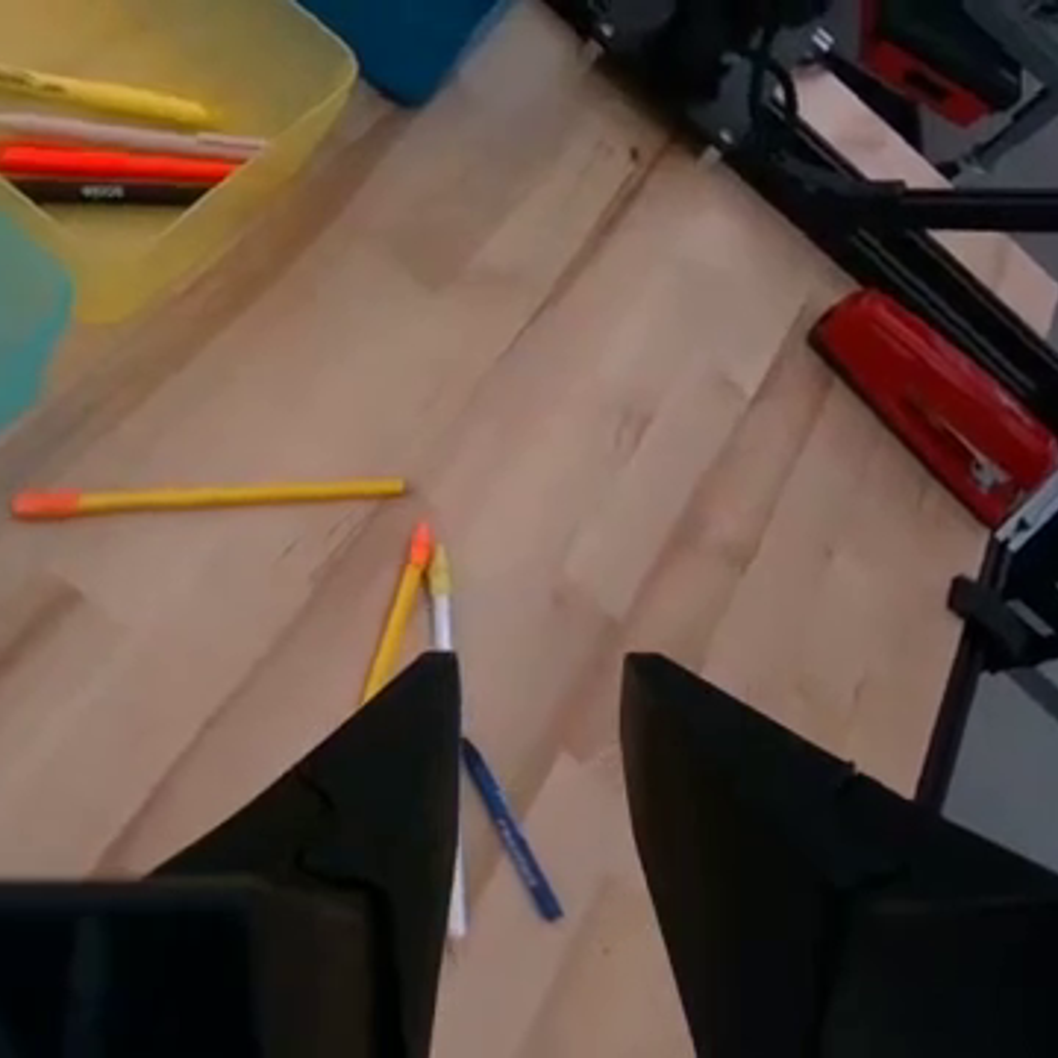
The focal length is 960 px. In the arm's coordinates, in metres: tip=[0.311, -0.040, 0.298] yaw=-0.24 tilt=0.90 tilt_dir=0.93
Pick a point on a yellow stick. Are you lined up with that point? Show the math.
Yellow stick: pixel (421, 530)
Where the gripper would land if lowered vertically: (135, 914)
Gap right in the picture ≈ 0.105 m
Gap up in the picture ≈ 0.175 m
Picture right, in the arm's axes = (cos(yaw), sin(yaw)) = (cos(-0.24), sin(-0.24)) = (0.971, -0.238)
Picture up, in the arm's axes = (-sin(yaw), cos(yaw)) = (0.238, 0.971)
Move = gap right × picture right + gap up × picture up = 0.105 × (0.971, -0.238) + 0.175 × (0.238, 0.971) = (0.144, 0.145) m
New position = tip + move = (0.311, -0.040) + (0.144, 0.145) = (0.455, 0.105) m
Length of the move = √(0.144² + 0.145²) = 0.204 m
Lined up (within 0.02 m)? 0.204 ≥ 0.02, so no
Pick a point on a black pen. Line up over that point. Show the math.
Black pen: pixel (89, 192)
Where the gripper would land if lowered vertically: (135, 914)
Gap right in the picture ≈ -0.070 m
Gap up in the picture ≈ 0.311 m
Picture right, in the arm's axes = (cos(yaw), sin(yaw)) = (cos(-0.24), sin(-0.24)) = (0.971, -0.238)
Picture up, in the arm's axes = (-sin(yaw), cos(yaw)) = (0.238, 0.971)
Move = gap right × picture right + gap up × picture up = -0.070 × (0.971, -0.238) + 0.311 × (0.238, 0.971) = (0.006, 0.319) m
New position = tip + move = (0.311, -0.040) + (0.006, 0.319) = (0.317, 0.279) m
Length of the move = √(0.006² + 0.319²) = 0.319 m
Lined up to begin with (within 0.02 m)? 0.319 ≥ 0.02, so no
